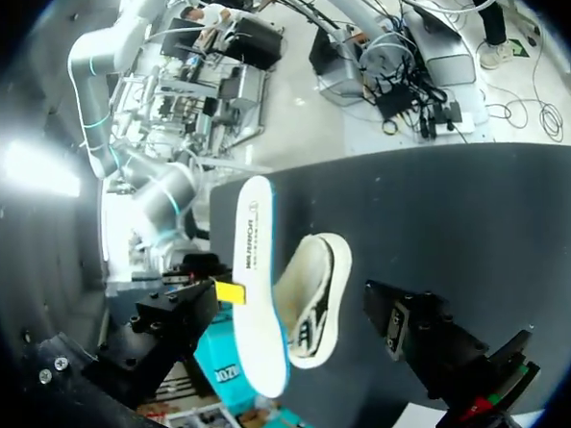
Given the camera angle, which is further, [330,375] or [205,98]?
[205,98]

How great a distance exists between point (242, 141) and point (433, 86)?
6.165 ft

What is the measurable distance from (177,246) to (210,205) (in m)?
0.484

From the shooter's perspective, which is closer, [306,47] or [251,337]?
[251,337]

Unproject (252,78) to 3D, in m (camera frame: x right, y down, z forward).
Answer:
(-0.333, -1.339, 1.670)

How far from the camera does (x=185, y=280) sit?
0.237m

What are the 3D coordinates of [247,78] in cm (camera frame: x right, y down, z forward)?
(-37.5, -131.7, 163.7)

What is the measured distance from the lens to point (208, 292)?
8.9 cm

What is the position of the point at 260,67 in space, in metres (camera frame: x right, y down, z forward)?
(-0.280, -1.567, 1.761)

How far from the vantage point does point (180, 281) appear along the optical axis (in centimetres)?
23.2

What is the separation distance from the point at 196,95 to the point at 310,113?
1302 millimetres

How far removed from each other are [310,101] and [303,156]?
1.424 ft

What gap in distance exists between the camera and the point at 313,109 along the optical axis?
1.317 meters

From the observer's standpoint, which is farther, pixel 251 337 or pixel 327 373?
pixel 327 373

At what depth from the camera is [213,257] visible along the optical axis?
0.288m

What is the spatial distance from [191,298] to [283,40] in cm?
247.0

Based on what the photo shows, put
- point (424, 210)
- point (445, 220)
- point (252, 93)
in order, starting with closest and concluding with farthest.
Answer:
point (445, 220) < point (424, 210) < point (252, 93)

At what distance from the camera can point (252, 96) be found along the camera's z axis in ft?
5.555

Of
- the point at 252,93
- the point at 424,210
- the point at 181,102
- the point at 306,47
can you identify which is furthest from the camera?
the point at 181,102

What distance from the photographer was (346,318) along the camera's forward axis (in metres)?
0.289

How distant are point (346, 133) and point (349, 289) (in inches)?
38.22

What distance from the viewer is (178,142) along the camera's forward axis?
3.744 m

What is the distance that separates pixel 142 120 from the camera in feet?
4.363
